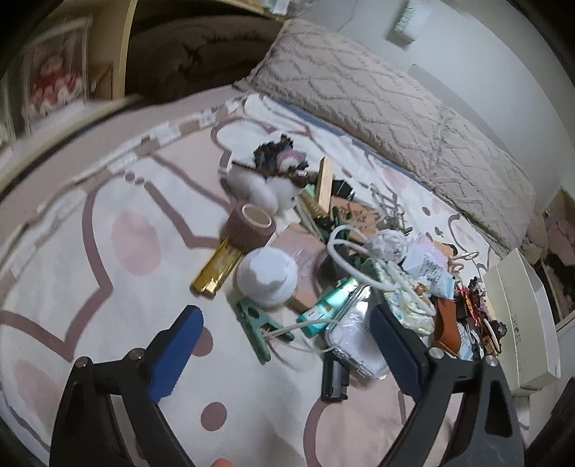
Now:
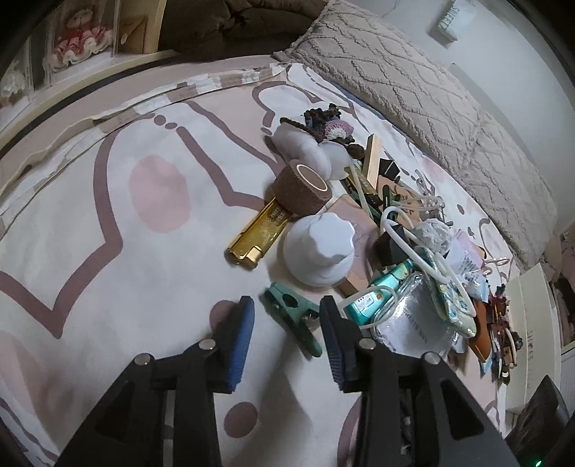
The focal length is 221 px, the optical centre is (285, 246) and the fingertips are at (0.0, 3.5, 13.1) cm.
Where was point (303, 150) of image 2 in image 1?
[250, 190]
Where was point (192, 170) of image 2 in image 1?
[159, 221]
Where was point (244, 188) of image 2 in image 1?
[202, 231]
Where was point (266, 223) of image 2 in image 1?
[221, 260]
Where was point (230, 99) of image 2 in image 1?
[189, 145]
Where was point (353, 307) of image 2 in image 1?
[304, 321]
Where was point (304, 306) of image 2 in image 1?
[264, 320]
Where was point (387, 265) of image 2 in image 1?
[339, 279]
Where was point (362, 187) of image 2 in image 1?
[311, 213]
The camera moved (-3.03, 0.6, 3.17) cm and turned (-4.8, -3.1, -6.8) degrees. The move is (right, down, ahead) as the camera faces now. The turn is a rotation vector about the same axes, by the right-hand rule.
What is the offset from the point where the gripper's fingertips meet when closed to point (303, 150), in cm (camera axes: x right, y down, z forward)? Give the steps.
In image 1: (250, 190)
Lens distortion: too large to triangulate
Depth by eye ≈ 17.9 cm
Right of the camera ≈ 1.5 cm
Down from the camera ≈ -8.3 cm
From the fingertips = (right, down, depth) − fingertips = (1.5, -8.3, 17.9) − (0.0, 3.5, 13.1) = (1.5, -11.8, 4.8) cm
Between the fingers? no
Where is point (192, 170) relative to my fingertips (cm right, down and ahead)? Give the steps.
In image 1: (159, 221)
Lens distortion: too large to triangulate
Depth by eye ≈ 14.5 cm
Right of the camera ≈ -6.8 cm
Down from the camera ≈ -5.6 cm
From the fingertips = (right, down, depth) − fingertips = (-6.8, -5.6, 14.5) − (0.0, 3.5, 13.1) = (-6.8, -9.1, 1.4) cm
Between the fingers? no
